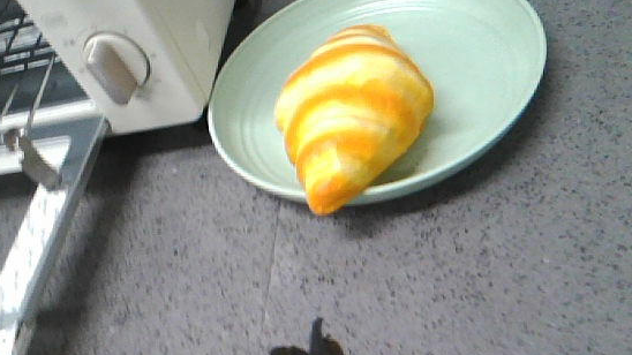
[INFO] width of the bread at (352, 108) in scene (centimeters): 8
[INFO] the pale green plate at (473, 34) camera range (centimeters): 35
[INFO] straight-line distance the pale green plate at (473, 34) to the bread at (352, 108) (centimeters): 13
